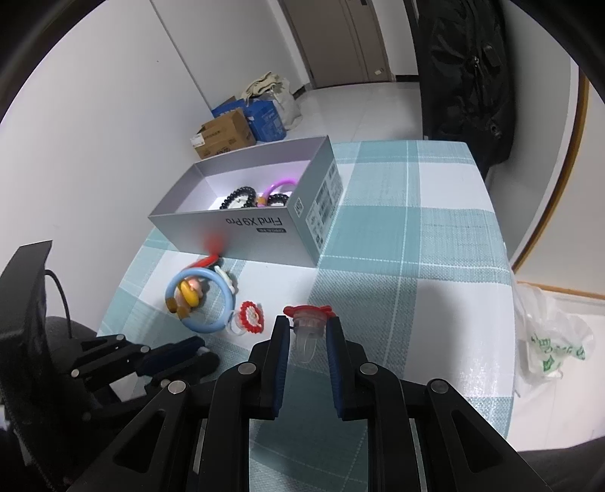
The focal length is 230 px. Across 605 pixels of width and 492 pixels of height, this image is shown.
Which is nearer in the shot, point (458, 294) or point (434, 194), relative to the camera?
point (458, 294)

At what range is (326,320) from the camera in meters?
0.118

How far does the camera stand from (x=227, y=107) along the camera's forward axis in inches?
41.07

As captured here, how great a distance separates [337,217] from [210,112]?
1341mm

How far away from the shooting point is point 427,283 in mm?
142

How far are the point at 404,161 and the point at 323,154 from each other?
0.110 meters

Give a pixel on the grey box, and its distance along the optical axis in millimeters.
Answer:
[261,227], 156 millimeters

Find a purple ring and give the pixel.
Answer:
(280, 187)

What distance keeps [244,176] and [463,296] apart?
9.69 inches

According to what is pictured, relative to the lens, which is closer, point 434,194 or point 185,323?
point 185,323

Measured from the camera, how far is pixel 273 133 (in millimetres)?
1226

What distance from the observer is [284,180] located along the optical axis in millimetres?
228

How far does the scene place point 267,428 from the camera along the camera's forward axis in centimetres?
11.7

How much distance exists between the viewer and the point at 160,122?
0.806 m

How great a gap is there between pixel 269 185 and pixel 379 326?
0.622 ft

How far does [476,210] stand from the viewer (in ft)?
0.521

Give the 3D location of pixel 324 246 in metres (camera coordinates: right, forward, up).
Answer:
(0.013, 0.189, 0.013)

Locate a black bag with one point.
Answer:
(469, 76)

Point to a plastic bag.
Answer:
[548, 341]

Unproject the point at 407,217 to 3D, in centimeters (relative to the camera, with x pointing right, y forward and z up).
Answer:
(8.2, 18.0, 3.8)

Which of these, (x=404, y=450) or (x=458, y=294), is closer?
(x=404, y=450)
